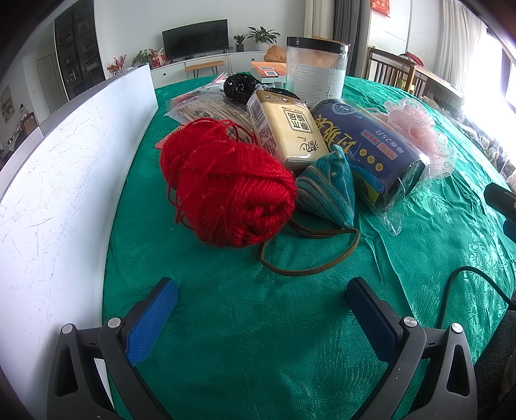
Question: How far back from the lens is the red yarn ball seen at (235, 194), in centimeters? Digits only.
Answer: 9.0

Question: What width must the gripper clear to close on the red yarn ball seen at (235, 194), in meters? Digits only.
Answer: 0.056

